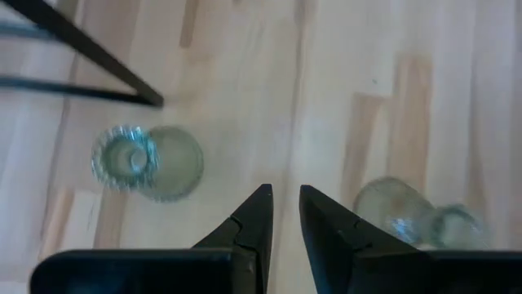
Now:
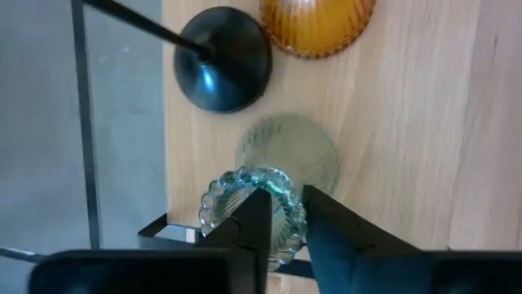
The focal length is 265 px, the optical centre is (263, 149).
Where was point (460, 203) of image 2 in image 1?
[233, 129]
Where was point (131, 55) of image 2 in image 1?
out of view
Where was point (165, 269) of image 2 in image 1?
on the gripper
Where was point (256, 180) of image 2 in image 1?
moved
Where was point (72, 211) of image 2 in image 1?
out of view
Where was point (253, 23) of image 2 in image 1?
out of view
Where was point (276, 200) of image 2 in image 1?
moved
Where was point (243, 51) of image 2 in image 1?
out of view
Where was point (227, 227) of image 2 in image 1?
on the gripper
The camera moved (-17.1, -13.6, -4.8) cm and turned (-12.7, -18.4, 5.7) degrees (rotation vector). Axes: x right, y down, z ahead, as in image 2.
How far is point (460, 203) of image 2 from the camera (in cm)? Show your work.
Same point in image 1: (233, 129)
Lens distortion: small
Without the rotation = (233, 129) rotated by (12.7, 18.4, -5.7) degrees = (315, 66)
Shift in x = 315 - 460 = -145 px
Pixels from centre = 315 - 263 = 52 px
Depth = (focal length * move right - pixels from centre * move ahead) / shift = (265 * (-17.1) - 52 * (-4.8)) / (-145) = (-4531.5 - (-249.6)) / (-145) = -4281.9 / (-145) = 29.5 cm
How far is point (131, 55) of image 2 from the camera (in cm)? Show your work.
Same point in image 1: out of view, so can't triangulate
Depth by eye: about 128.3 cm
